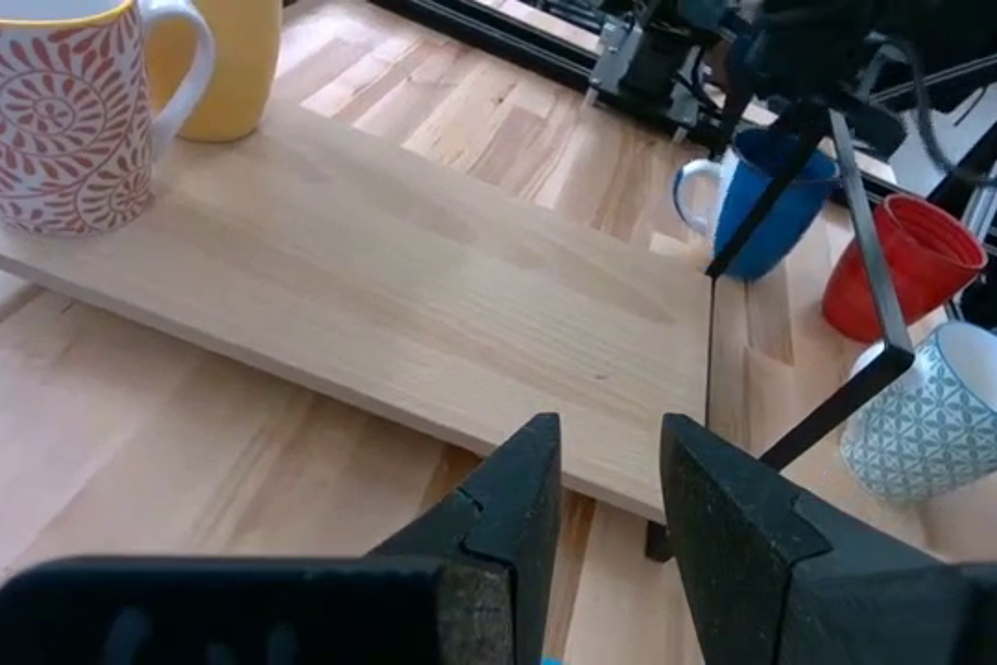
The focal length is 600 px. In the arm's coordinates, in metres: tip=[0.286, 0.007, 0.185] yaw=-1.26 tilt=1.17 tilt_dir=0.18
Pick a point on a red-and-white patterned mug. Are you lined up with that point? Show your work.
Red-and-white patterned mug: at (69, 139)
Where the gripper would land if lowered vertically: below the image
Error right in the image ≈ -0.196 m
Error up in the image ≈ 0.162 m
Image right, in the arm's axes = (cos(yaw), sin(yaw)) = (cos(-1.26), sin(-1.26)) = (0.306, -0.952)
Image up, in the arm's axes = (-sin(yaw), cos(yaw)) = (0.952, 0.306)
Move = error right × image right + error up × image up = -0.196 × (0.306, -0.952) + 0.162 × (0.952, 0.306) = (0.094, 0.236) m
New position = tip + move = (0.286, 0.007) + (0.094, 0.236) = (0.380, 0.243) m
Distance to move = √(0.094² + 0.236²) = 0.254 m
Lined up (within 0.02 m)? 0.254 ≥ 0.02, so no
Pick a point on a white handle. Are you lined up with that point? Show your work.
White handle: at (163, 126)
Where the gripper would land if lowered vertically: below the image
Error right in the image ≈ -0.188 m
Error up in the image ≈ 0.217 m
Image right, in the arm's axes = (cos(yaw), sin(yaw)) = (cos(-1.26), sin(-1.26)) = (0.306, -0.952)
Image up, in the arm's axes = (-sin(yaw), cos(yaw)) = (0.952, 0.306)
Move = error right × image right + error up × image up = -0.188 × (0.306, -0.952) + 0.217 × (0.952, 0.306) = (0.149, 0.245) m
New position = tip + move = (0.286, 0.007) + (0.149, 0.245) = (0.435, 0.252) m
Distance to move = √(0.149² + 0.245²) = 0.287 m
Lined up (within 0.02 m)? 0.287 ≥ 0.02, so no
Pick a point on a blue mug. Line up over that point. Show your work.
Blue mug: at (757, 154)
Where the gripper would land if lowered vertically: below the image
Error right in the image ≈ 0.170 m
Error up in the image ≈ 0.361 m
Image right, in the arm's axes = (cos(yaw), sin(yaw)) = (cos(-1.26), sin(-1.26)) = (0.306, -0.952)
Image up, in the arm's axes = (-sin(yaw), cos(yaw)) = (0.952, 0.306)
Move = error right × image right + error up × image up = 0.170 × (0.306, -0.952) + 0.361 × (0.952, 0.306) = (0.396, -0.051) m
New position = tip + move = (0.286, 0.007) + (0.396, -0.051) = (0.682, -0.044) m
Distance to move = √(0.396² + (-0.051)²) = 0.399 m
Lined up before moving (within 0.02 m)? 0.399 ≥ 0.02, so no
